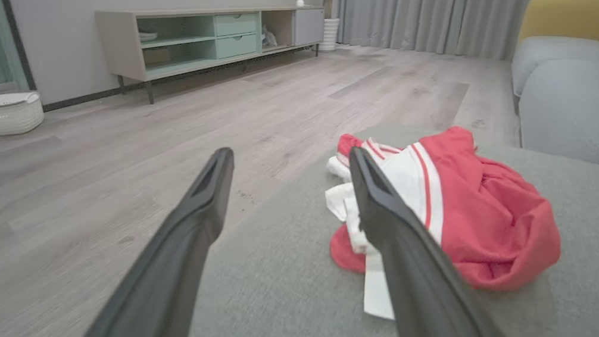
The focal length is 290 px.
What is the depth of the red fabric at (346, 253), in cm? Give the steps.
Physical size ≈ 3.9 cm
Edges: (334, 234), (358, 272)
Size in the image = √((358 - 334)² + (272 - 234)²) = 45 px
Depth = focal length × physical size / size in the image = 290 × 3.9 / 45 = 25.1 cm
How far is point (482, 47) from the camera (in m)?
3.147
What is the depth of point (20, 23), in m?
1.386
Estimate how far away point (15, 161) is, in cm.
112.5
